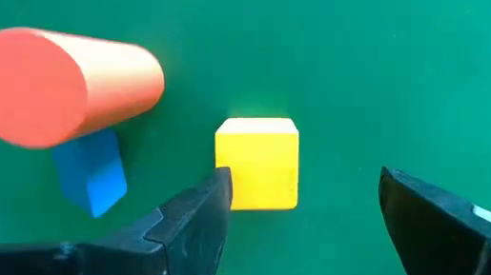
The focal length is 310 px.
Spin the picture a full turn in its own plane. Which side of the yellow cube at 257,164 is the orange cylinder at 64,88 on then, right or left?
Answer:
Left.
If the robot's rightward approach in the camera view was meant to end in line with the orange cylinder at 64,88, which error did it make, stopped short or overshot?
Answer:
Overshot.
If the robot pushed the blue block at 90,172 sideways toward the yellow cube at 257,164, would it push to the right or left, as seen by the camera?
Answer:
Right.
To get the orange cylinder at 64,88 sharp after focusing on the yellow cube at 257,164, would the focus have to move farther out?
Answer:
No.
